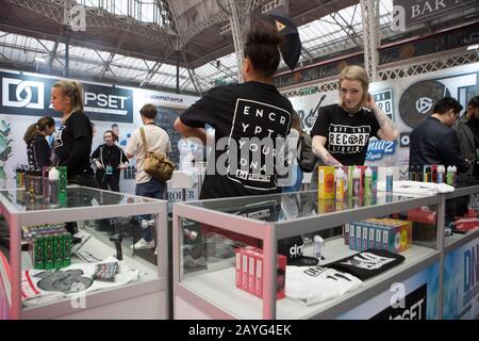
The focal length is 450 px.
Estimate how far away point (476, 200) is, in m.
2.90
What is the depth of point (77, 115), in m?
2.62
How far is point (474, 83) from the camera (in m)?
4.92
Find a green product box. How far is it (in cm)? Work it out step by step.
Location: (66, 249)
Endpoints: (66, 232), (66, 265)
Apparent span = 265 − 232 = 33 px
Real span ≈ 13.6 cm
Depth = focal length × real span / apparent span = 450 × 13.6 / 33 = 185.5 cm
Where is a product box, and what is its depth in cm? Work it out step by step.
Location: (255, 272)
Endpoints: (236, 260), (284, 287)
Apparent span = √((284 − 236)² + (287 − 260)²) = 55 px
Real span ≈ 18.4 cm
Depth = focal length × real span / apparent span = 450 × 18.4 / 55 = 150.5 cm
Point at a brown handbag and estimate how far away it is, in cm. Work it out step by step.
Location: (157, 162)
Endpoints: (139, 128), (167, 180)
Apparent span = √((167 − 139)² + (180 − 128)²) = 59 px
Real span ≈ 49.3 cm
Depth = focal length × real span / apparent span = 450 × 49.3 / 59 = 376.0 cm
